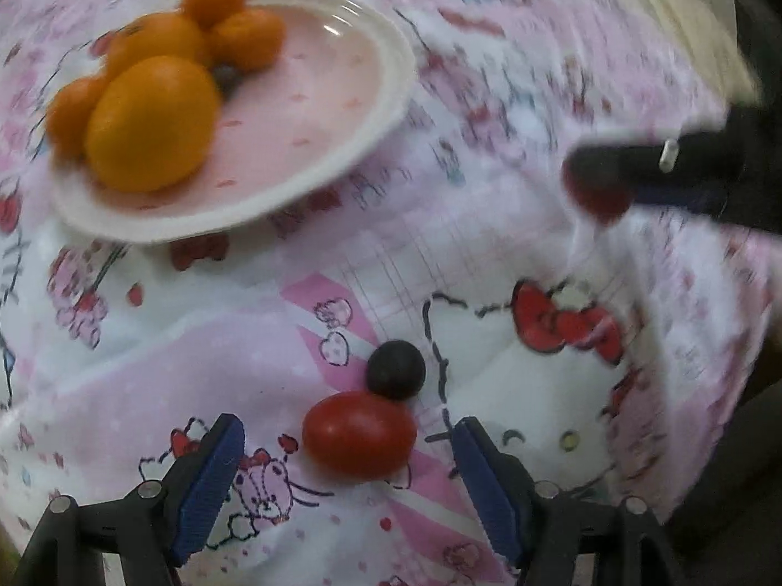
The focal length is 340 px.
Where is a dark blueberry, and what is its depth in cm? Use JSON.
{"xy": [396, 370], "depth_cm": 12.1}
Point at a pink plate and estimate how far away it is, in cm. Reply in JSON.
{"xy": [346, 99], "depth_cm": 14.2}
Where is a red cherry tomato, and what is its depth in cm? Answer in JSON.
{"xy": [358, 437], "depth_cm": 10.7}
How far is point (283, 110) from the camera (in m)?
0.15
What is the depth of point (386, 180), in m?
0.14
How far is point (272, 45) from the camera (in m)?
0.13
